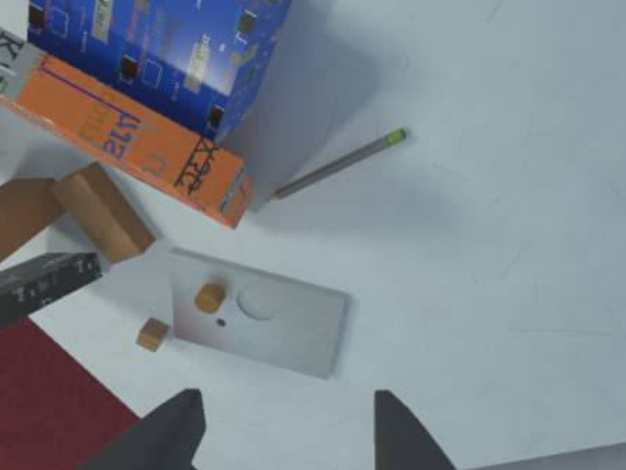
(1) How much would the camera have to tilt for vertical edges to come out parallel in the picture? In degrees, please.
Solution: 54
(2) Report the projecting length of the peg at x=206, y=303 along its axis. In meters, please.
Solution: 0.017
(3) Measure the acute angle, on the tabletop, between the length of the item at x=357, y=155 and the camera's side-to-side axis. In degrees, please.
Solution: 34
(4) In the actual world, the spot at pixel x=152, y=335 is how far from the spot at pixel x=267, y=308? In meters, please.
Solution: 0.132
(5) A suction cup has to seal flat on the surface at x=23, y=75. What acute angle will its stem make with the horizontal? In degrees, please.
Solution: 48
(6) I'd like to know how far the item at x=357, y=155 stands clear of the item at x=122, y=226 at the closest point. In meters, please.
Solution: 0.127
